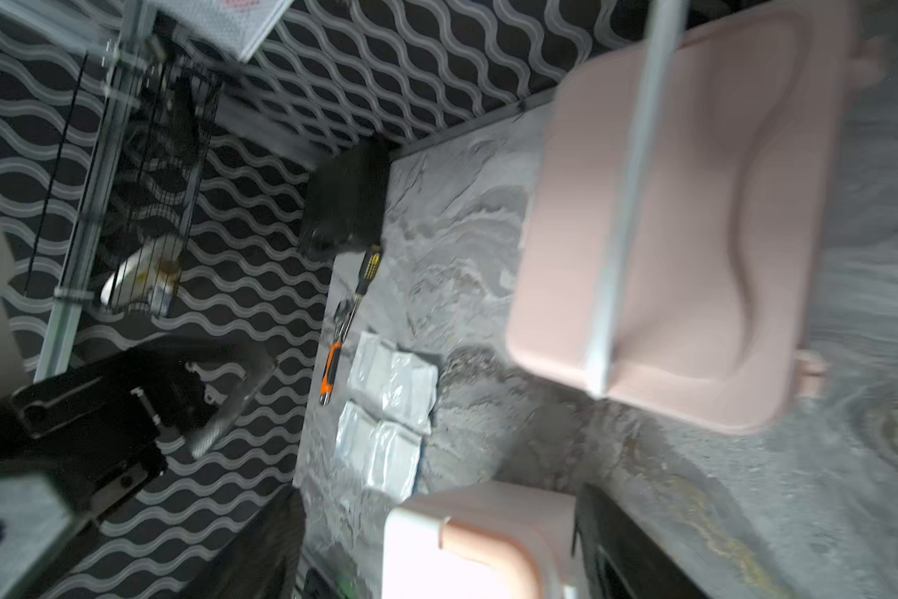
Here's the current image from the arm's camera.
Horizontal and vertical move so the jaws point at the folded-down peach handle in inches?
right 1.0 inches, down 6.1 inches
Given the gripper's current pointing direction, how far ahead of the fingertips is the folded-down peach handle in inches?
3.3 inches
